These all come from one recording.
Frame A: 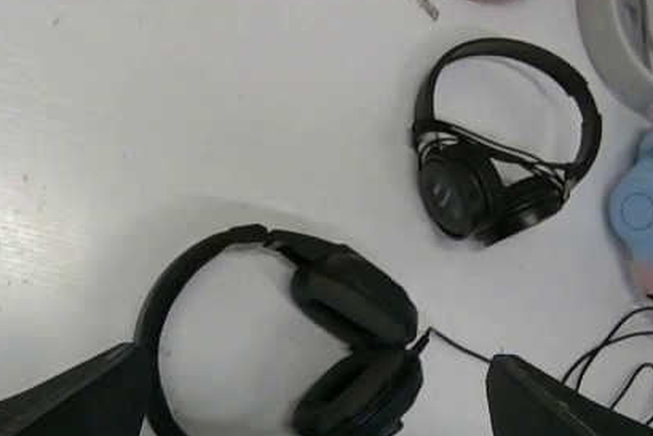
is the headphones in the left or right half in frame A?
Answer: Right.
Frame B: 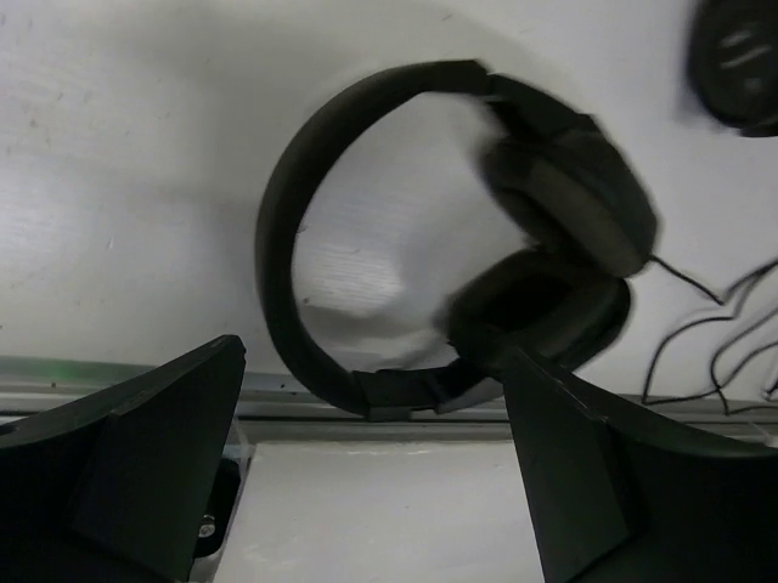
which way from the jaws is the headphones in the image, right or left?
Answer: Right.
